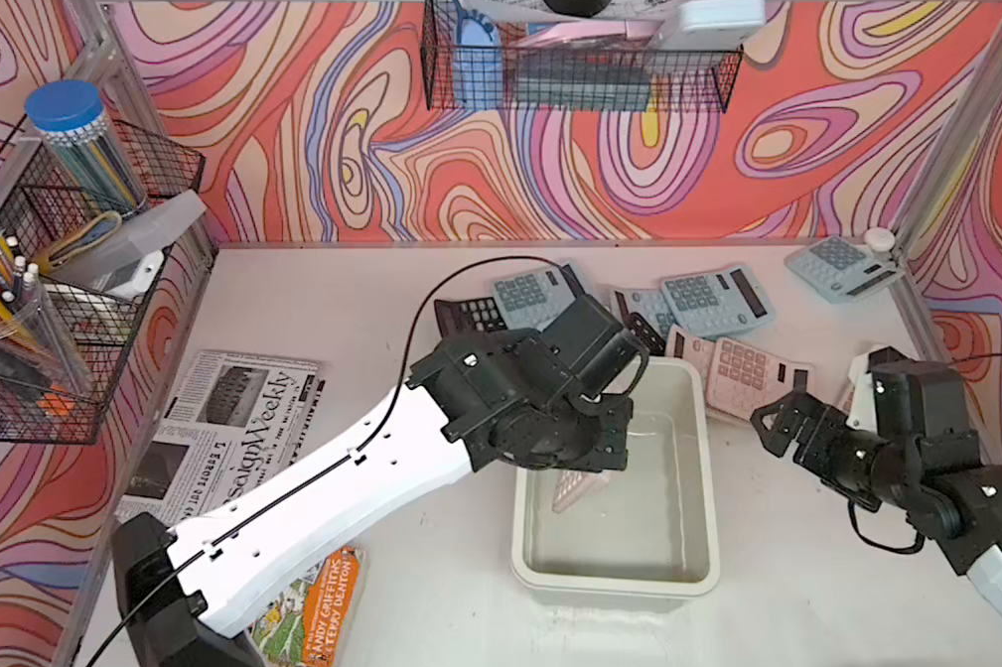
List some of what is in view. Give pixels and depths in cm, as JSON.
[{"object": "black calculator face up", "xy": [466, 318], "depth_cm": 109.9}, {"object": "blue calculator", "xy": [720, 303], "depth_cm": 111.0}, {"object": "blue calculator far corner", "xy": [838, 269], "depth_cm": 116.7}]
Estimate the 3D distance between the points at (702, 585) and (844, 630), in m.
0.240
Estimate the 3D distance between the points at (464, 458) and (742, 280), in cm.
79.9
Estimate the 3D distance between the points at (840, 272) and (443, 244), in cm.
65.6
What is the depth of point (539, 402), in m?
0.472
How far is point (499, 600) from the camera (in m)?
0.856
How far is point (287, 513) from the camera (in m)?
0.434
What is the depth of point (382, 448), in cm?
45.6
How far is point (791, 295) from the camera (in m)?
1.164
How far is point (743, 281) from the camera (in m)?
1.140
